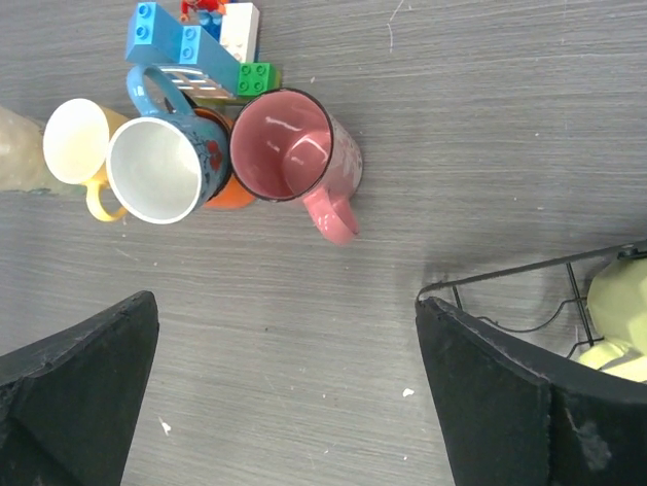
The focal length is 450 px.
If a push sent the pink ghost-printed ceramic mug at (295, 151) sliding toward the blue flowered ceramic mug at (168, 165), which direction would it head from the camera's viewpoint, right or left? left
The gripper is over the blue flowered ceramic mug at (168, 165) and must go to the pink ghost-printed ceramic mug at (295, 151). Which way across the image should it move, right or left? right
